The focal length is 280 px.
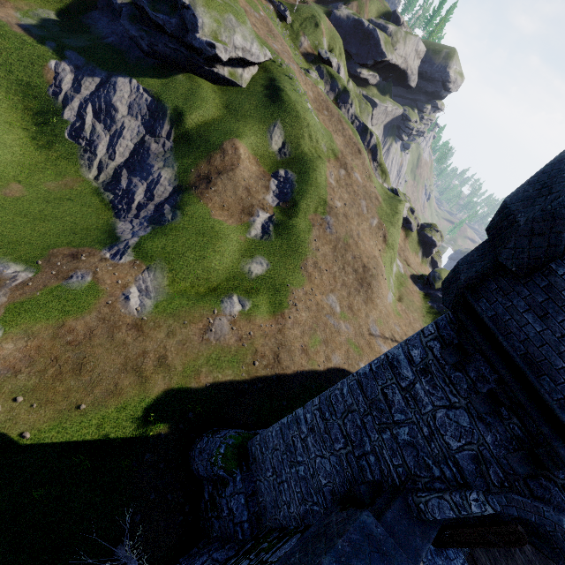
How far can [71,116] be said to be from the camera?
95.3 ft

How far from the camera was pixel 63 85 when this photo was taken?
1152 inches

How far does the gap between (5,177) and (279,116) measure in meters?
28.1

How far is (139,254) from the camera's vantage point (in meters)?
22.5

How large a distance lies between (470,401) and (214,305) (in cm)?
1817

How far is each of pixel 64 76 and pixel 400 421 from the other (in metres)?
42.1

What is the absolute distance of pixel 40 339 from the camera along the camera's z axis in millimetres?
15828

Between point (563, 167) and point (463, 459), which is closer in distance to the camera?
point (563, 167)

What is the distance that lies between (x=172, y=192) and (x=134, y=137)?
329 inches

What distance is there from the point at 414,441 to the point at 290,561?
11.7 ft

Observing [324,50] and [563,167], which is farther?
[324,50]

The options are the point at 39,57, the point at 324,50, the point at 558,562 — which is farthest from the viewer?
the point at 324,50

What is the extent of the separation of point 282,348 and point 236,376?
411 cm

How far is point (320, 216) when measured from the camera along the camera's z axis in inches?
1259

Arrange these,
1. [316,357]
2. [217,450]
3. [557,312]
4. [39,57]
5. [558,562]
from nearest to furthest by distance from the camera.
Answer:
[557,312], [558,562], [217,450], [316,357], [39,57]

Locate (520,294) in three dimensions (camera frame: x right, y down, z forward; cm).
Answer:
(403, 20, 478)

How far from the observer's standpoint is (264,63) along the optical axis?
124ft

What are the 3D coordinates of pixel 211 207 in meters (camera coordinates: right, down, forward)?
(-7.05, -7.49, 28.03)

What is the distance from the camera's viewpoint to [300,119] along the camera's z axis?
116 feet

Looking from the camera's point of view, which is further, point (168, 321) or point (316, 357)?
point (316, 357)

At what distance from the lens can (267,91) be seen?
35469 mm

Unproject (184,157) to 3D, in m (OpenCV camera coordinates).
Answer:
(-10.45, -13.27, 30.00)

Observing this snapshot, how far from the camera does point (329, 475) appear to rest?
8.88 metres
